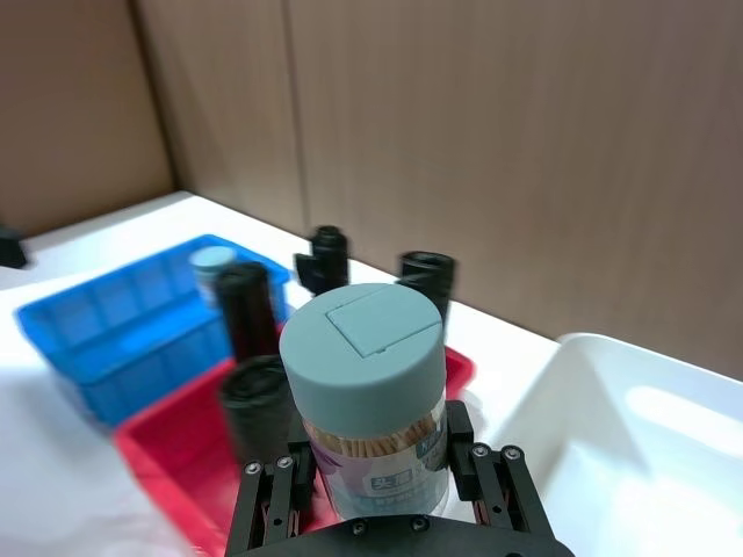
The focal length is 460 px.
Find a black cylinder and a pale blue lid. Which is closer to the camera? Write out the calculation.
Black cylinder: pixel (240, 284), depth ≈ 33.3 cm
Pale blue lid: pixel (362, 348), depth ≈ 11.5 cm
Comparison: 11.5 < 33.3
Closer: pale blue lid
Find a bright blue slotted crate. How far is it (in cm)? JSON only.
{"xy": [128, 335], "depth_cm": 53.9}
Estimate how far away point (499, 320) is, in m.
0.567
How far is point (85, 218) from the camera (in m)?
0.833
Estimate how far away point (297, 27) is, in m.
0.579
